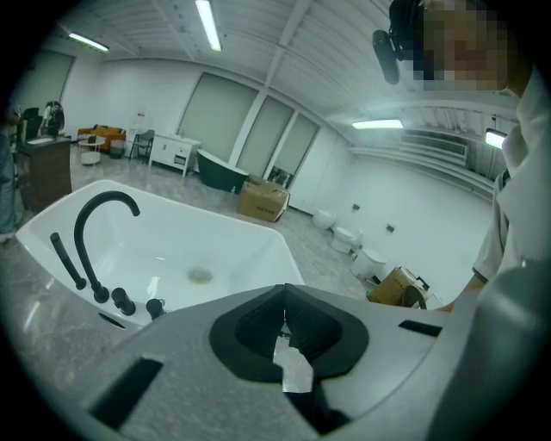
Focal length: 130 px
How distant is the tub at x=172, y=250 from the point at x=220, y=127? Use centimeters. (Use "null" if it's out of view.) Answer: Approx. 343cm
